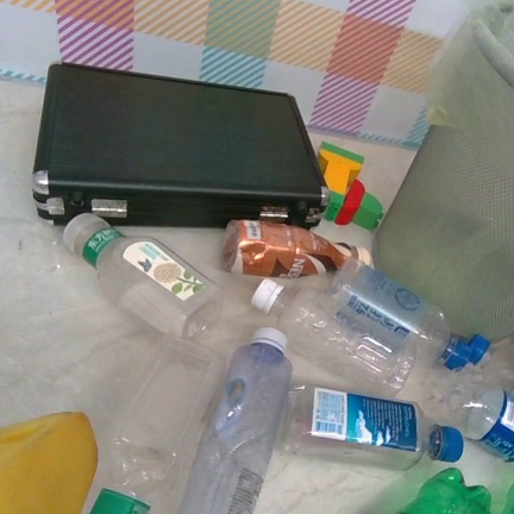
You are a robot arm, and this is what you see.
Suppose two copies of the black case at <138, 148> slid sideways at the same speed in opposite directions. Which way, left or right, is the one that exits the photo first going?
left

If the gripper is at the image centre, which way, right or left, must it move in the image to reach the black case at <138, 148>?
left

